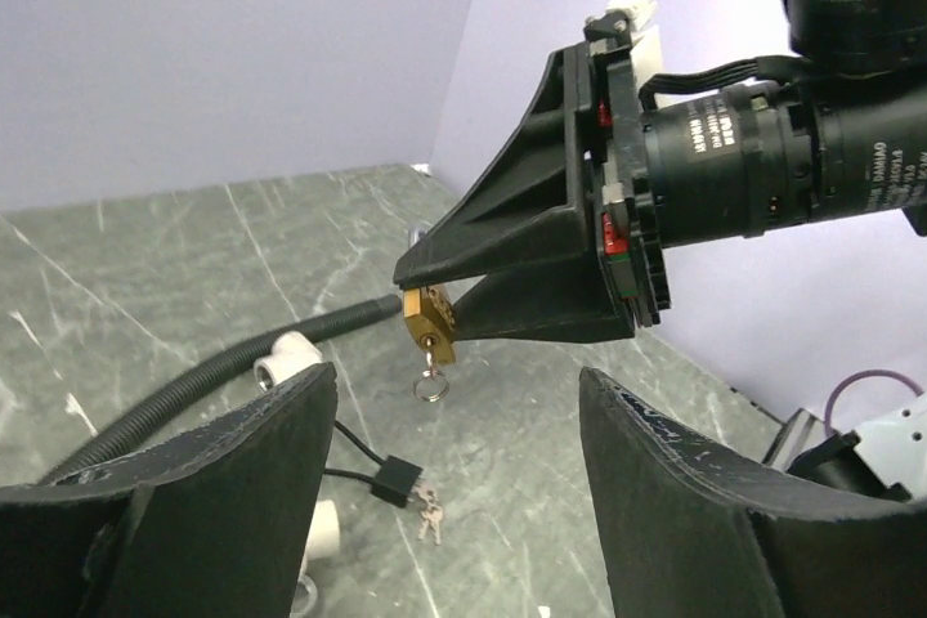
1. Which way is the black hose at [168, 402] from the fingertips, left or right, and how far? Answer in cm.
23.3 left
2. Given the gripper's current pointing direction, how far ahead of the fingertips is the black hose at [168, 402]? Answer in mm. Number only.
131
